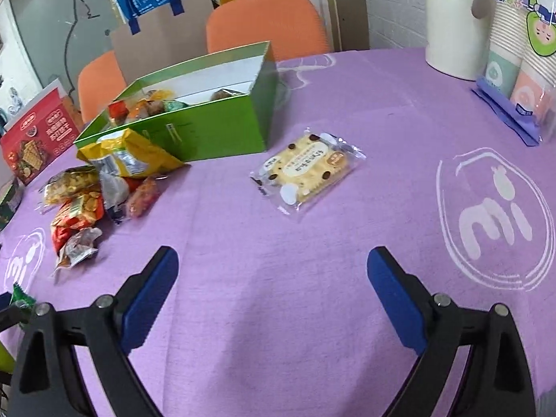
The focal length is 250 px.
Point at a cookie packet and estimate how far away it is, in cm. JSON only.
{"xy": [303, 172], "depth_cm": 20.8}
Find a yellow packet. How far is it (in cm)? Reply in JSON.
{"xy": [123, 152], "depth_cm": 21.3}
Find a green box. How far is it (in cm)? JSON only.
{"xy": [234, 125], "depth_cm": 23.6}
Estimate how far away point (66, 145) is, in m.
0.452
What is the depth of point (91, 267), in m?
0.195
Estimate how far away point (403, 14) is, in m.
0.541
